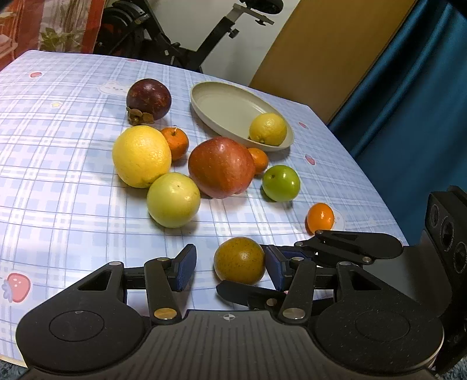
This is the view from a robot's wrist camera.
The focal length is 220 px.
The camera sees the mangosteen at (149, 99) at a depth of 22.7 cm.
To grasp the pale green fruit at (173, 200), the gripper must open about 4.6 cm.
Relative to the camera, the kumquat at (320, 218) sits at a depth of 25.1 cm.
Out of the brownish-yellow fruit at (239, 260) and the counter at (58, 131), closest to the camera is the brownish-yellow fruit.
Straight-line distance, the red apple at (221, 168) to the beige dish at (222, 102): 22.8 cm.
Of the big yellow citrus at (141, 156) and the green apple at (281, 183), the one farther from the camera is the green apple.
